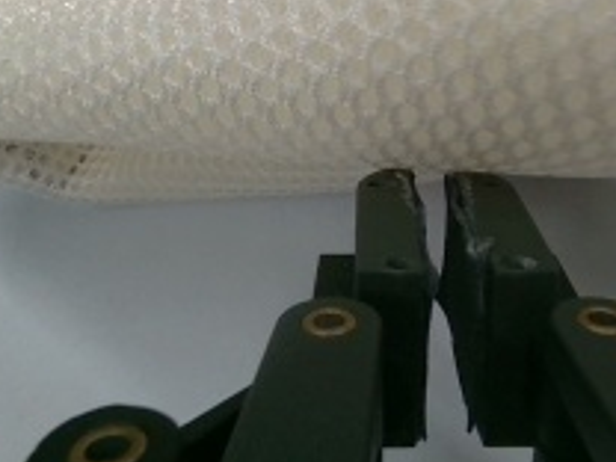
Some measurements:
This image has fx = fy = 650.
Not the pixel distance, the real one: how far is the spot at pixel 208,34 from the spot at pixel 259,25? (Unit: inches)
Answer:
0.3 inches
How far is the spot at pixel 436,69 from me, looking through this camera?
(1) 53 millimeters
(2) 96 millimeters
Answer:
(2) 96 millimeters
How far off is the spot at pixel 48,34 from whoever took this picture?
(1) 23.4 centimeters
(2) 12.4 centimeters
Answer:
(2) 12.4 centimeters
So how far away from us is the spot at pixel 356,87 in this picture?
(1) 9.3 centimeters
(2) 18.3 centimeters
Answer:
(1) 9.3 centimeters
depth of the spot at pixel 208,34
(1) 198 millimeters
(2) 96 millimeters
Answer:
(2) 96 millimeters
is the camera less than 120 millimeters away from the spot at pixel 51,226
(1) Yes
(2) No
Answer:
(2) No
